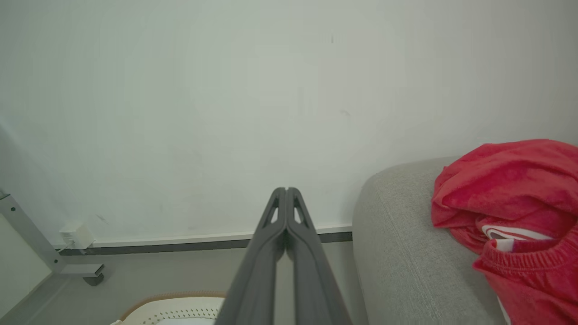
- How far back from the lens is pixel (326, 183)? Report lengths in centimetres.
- 63.2 centimetres
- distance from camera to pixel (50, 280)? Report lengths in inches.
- 26.0 inches
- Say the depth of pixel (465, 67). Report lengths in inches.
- 18.7 inches
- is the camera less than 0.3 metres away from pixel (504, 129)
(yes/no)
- no
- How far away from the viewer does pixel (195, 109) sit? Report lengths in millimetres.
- 556 millimetres
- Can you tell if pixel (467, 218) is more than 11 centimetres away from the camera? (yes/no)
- yes
